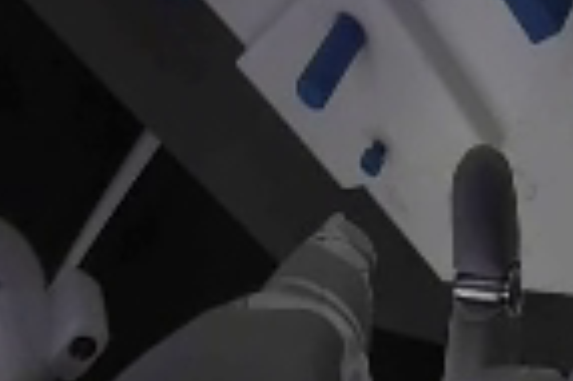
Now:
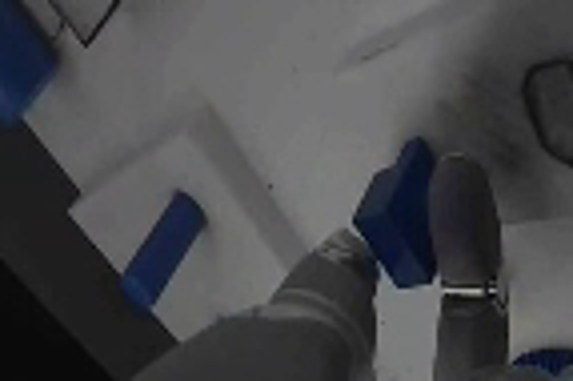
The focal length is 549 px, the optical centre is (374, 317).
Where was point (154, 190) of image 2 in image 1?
[318, 17]
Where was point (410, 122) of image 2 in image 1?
out of view
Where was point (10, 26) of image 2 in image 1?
out of view
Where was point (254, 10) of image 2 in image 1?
out of view
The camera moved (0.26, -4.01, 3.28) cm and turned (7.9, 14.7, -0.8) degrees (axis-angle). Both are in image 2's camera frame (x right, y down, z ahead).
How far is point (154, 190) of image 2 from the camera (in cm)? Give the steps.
Same point in image 1: (318, 17)
Lens distortion: too large to triangulate
Depth by eye: about 21.4 cm
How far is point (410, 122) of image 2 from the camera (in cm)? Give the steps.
Same point in image 1: out of view, so can't triangulate
Depth by eye: about 13.7 cm
